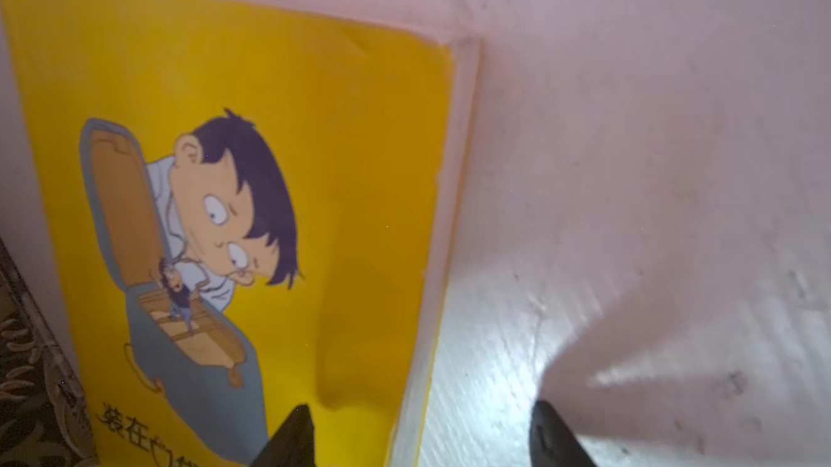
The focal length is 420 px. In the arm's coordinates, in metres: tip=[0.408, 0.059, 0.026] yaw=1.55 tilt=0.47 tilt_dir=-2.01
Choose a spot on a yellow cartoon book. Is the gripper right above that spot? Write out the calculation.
Yellow cartoon book: pixel (235, 75)
Going straight down, the gripper lands at: (453, 384)
Error right in the picture ≈ -0.049 m
Error up in the picture ≈ 0.071 m
Picture right, in the arm's axes = (cos(yaw), sin(yaw)) = (cos(1.55), sin(1.55)) = (0.021, 1.000)
Picture up, in the arm's axes = (-sin(yaw), cos(yaw)) = (-1.000, 0.021)
Move = error right · picture right + error up · picture up = -0.049 · (0.021, 1.000) + 0.071 · (-1.000, 0.021) = (-0.072, -0.048) m
Goal = tip + move = (0.408, 0.059) + (-0.072, -0.048) = (0.336, 0.011) m
Length of the move = √((-0.072)² + (-0.048)²) = 0.087 m
Lined up (within 0.02 m)? 0.087 ≥ 0.02, so no
